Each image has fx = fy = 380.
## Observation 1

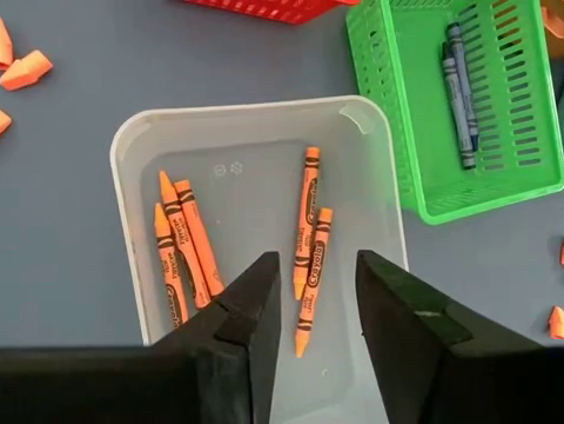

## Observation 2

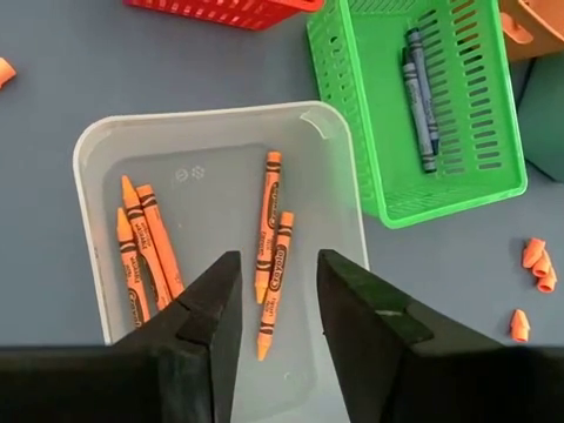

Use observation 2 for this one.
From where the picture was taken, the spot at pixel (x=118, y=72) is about 8 inches away.
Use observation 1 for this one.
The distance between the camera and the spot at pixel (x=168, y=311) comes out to 8 inches.
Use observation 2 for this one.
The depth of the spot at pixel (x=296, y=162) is 10 inches.
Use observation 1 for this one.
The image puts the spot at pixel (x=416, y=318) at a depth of 3 inches.
